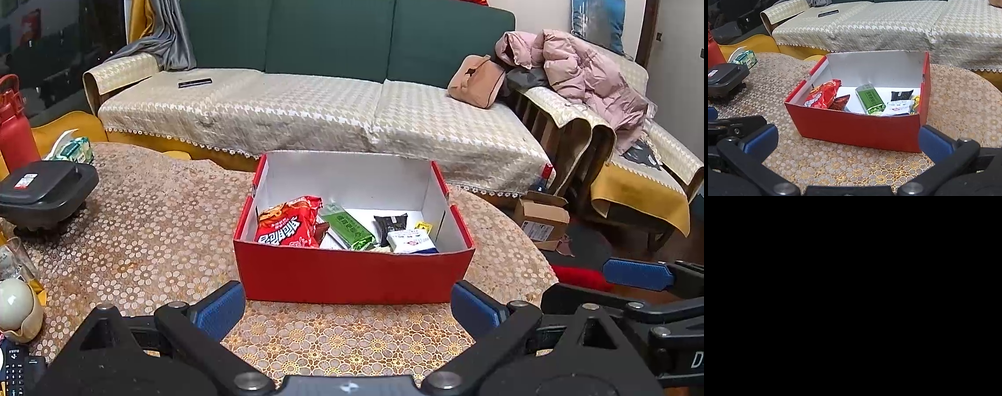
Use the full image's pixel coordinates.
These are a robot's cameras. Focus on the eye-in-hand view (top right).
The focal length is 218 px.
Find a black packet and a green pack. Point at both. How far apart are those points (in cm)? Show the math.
Black packet: at (901, 95), depth ≈ 48.6 cm
Green pack: at (870, 99), depth ≈ 51.9 cm
Difference in the image plane ≈ 7.0 cm
Depth difference = 51.9 − 48.6 = 3.3 cm
Total distance = √(difference in the image plane² + depth difference²) = √(7.0² + 3.3²) = 7.7 cm
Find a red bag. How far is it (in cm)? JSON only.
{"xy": [822, 94], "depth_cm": 44.5}
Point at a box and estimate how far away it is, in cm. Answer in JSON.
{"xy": [857, 127], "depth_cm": 38.6}
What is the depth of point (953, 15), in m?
1.050
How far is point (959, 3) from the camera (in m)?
1.214
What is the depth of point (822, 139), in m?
0.465
